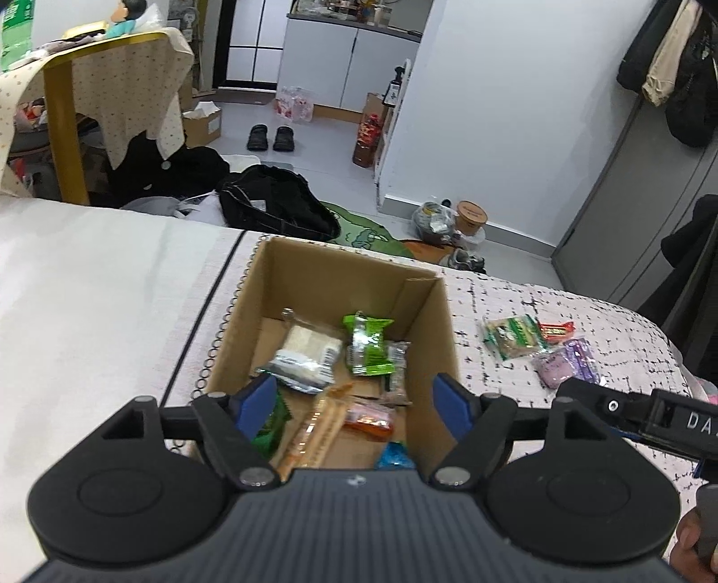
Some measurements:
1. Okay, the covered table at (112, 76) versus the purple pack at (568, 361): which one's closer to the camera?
purple pack
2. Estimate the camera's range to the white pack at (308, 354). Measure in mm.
268
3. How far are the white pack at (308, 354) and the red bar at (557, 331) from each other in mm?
326
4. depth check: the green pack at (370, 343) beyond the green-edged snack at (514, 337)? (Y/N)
N.
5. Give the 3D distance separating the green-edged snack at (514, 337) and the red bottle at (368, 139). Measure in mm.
1471
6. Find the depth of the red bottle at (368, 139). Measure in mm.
1554
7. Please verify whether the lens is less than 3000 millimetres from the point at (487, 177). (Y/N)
Y.
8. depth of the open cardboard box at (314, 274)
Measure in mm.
286
